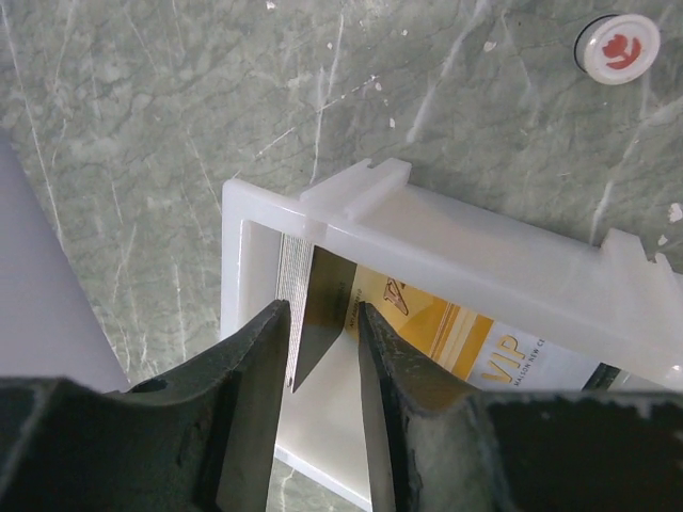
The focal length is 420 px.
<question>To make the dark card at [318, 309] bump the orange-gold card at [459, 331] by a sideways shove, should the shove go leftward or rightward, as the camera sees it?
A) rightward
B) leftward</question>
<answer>A)</answer>
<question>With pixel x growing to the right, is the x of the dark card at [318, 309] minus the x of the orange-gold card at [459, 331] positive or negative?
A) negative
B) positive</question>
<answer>A)</answer>
